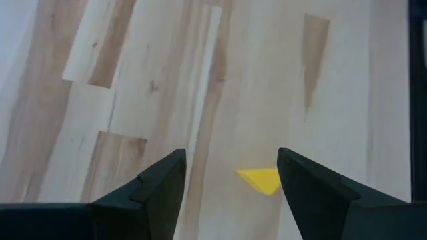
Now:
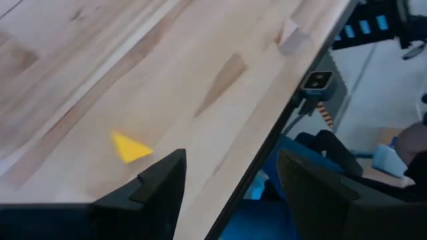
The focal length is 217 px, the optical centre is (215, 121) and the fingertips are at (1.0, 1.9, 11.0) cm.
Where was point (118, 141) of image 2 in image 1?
[248, 175]
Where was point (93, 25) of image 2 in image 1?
[167, 88]
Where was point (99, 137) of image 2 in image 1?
[229, 181]
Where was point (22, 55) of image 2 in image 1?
[135, 143]
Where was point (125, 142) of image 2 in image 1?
[256, 174]
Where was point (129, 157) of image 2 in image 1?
[268, 188]
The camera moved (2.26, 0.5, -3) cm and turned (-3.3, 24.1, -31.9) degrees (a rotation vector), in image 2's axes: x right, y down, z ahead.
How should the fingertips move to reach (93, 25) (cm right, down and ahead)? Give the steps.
Same point in image 1: (167, 88)
Lens distortion: small, but the point shifts too little to triangulate reliably
Depth by eye ≈ 20.2 cm
Right of the camera ≈ -11.5 cm
Down from the camera ≈ -9.1 cm
Offset = (right, down, depth) - fingertips = (-11.5, -9.1, 20.2) - (1.0, 1.9, 11.0) = (-12.5, -11.0, 9.2) cm
Between the fingers? no
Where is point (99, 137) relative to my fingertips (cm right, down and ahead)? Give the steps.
Same point in image 1: (229, 181)
Lens distortion: small
With the camera's turn undone = (229, 181) rotated by (3.3, -24.1, 31.9) degrees = (105, 145)
Parallax in y = 145 - 137 = 8 px, too small to triangulate
Depth by eye ≈ 21.2 cm
Right of the camera = (x - centre x) * depth / focal length = (99 - 215) * 21.2 / 217 = -11.3 cm
Down from the camera = (y - centre y) * depth / focal length = (137 - 121) * 21.2 / 217 = 1.6 cm
Offset = (right, down, depth) - fingertips = (-11.3, 1.6, 21.2) - (1.0, 1.9, 11.0) = (-12.3, -0.3, 10.2) cm
Between the fingers? no
